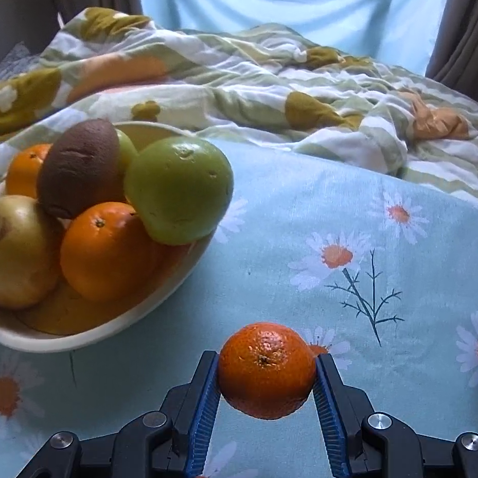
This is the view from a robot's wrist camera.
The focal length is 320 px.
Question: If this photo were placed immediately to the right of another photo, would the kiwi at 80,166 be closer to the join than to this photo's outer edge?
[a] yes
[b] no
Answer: [a]

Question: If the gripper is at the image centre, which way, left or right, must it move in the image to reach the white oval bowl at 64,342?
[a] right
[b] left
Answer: [b]

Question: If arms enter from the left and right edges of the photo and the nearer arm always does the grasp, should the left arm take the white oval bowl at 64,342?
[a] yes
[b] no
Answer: [a]

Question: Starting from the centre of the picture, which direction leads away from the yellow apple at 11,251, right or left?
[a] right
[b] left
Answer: [a]

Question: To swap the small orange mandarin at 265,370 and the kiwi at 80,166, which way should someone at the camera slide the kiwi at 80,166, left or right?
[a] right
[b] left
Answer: [a]

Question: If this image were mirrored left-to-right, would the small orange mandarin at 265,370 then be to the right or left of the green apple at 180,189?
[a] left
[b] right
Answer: [a]

